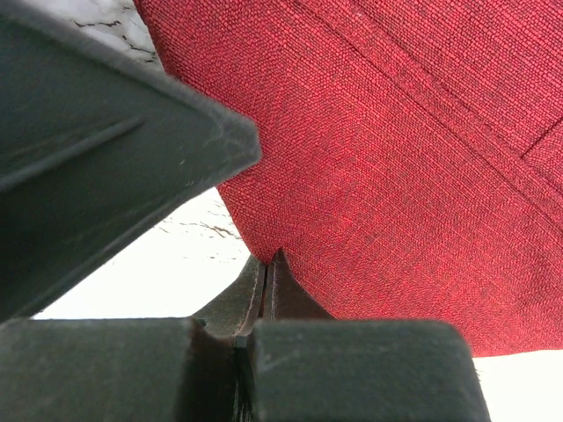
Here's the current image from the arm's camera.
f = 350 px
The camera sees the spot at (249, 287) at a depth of 0.101 meters.
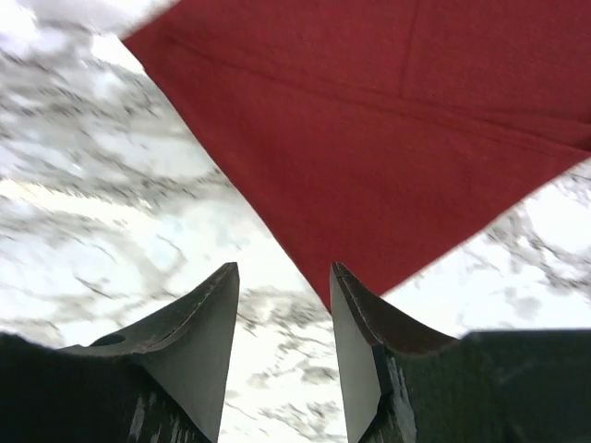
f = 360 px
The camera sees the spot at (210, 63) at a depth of 0.201 meters.
